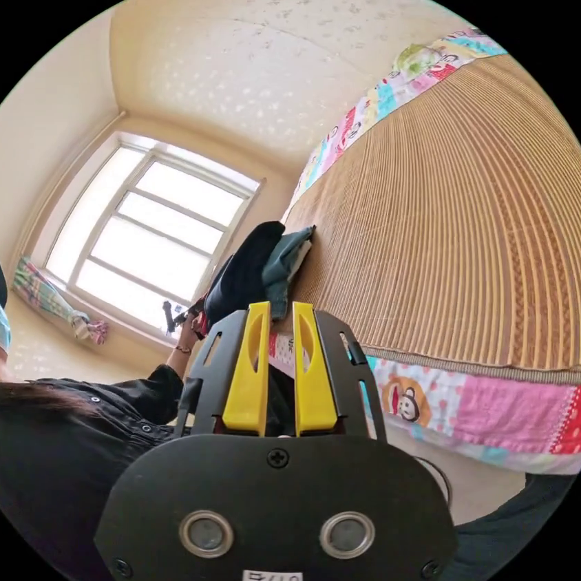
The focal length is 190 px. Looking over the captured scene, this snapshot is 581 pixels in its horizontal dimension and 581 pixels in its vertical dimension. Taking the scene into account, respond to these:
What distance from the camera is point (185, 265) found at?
6.286ft

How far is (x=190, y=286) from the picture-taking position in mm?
1923

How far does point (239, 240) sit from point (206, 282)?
1.875ft

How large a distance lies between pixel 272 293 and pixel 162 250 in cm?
180.7

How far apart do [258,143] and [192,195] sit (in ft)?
3.15

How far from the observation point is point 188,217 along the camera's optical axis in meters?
1.96

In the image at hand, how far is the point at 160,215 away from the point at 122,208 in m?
0.49

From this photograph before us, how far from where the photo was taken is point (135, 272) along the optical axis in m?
1.67

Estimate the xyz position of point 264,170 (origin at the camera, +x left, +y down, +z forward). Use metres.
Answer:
(0.283, -1.425, 2.072)

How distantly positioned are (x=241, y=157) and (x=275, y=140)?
1.500 ft

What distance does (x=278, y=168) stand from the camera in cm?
211.2

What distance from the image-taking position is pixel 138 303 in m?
1.68

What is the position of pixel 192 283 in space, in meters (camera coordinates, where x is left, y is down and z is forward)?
(1.050, -0.094, 1.933)

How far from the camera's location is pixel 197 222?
78.63 inches

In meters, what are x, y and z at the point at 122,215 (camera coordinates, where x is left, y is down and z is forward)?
(1.842, -0.900, 1.592)

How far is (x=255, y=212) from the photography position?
2066mm

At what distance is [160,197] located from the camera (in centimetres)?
180.9

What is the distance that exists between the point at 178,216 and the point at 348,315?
224.2 cm
